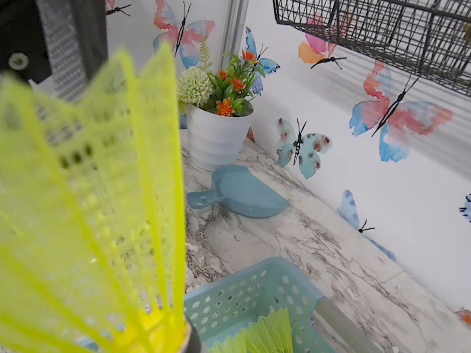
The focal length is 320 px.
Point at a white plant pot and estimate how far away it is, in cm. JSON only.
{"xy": [218, 134], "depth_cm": 56.8}
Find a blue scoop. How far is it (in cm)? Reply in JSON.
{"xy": [255, 193], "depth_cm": 59.1}
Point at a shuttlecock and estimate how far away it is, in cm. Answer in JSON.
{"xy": [271, 348], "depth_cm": 32.3}
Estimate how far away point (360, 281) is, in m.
0.48
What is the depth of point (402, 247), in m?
0.52
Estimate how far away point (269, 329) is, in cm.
32.6
